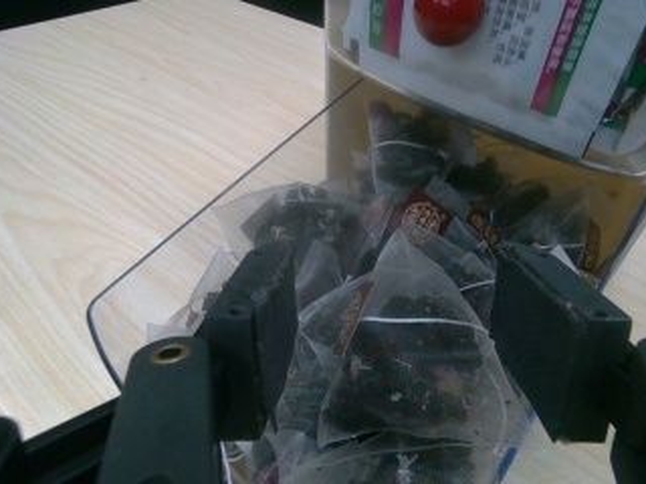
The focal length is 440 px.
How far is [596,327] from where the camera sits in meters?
0.065

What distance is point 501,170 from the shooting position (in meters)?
0.172

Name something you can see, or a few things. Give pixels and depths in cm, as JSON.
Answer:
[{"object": "pyramid tea bag", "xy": [412, 353], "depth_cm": 10.8}]

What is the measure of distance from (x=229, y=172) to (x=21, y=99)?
19.2cm

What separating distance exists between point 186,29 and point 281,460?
463 millimetres

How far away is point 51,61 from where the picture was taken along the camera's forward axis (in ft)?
1.309

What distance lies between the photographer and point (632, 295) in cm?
21.8

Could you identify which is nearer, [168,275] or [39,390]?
[168,275]

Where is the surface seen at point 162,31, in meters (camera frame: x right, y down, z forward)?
(-0.161, -0.213, 0.453)

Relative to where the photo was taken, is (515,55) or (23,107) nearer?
(515,55)

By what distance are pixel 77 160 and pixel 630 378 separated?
12.59 inches

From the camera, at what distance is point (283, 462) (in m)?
0.113

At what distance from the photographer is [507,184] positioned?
17.0 centimetres

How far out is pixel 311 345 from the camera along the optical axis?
0.427ft

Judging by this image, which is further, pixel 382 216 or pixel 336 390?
pixel 382 216

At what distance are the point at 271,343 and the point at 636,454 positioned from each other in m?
0.059

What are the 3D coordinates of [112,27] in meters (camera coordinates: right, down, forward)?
(-0.212, -0.218, 0.457)

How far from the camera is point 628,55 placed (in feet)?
0.312
